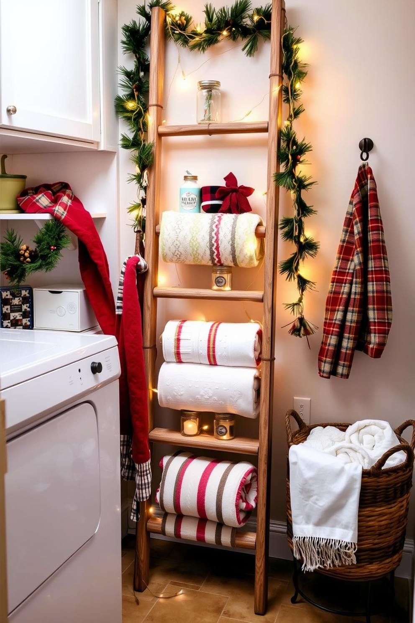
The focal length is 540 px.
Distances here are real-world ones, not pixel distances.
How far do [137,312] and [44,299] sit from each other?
14.4 inches

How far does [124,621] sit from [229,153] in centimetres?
161

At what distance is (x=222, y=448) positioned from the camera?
1.84 m

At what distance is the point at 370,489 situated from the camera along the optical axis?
154 cm

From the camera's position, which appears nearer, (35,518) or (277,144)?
(35,518)

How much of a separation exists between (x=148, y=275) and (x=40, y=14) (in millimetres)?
856

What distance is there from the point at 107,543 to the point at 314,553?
0.62m

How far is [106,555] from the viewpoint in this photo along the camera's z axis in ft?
4.67

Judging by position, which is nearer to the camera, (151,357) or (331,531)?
(331,531)

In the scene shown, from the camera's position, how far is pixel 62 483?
122 centimetres

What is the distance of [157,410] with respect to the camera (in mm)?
2158

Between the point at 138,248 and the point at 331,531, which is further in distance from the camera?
the point at 138,248

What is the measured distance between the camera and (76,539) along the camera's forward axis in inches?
50.5

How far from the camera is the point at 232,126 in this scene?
180 cm

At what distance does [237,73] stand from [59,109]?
647mm

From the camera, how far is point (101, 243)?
194 cm

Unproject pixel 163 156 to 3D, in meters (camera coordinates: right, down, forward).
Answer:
(-0.17, -0.59, 2.05)

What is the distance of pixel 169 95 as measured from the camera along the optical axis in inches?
79.3

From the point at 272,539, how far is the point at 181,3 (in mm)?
2015

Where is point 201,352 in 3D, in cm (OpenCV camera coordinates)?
(-2, 14, 181)

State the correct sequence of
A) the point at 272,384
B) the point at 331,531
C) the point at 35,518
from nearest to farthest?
the point at 35,518, the point at 331,531, the point at 272,384

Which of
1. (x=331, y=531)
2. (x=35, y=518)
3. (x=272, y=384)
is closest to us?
(x=35, y=518)

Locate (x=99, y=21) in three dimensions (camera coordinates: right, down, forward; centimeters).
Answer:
(-38, -101, 188)
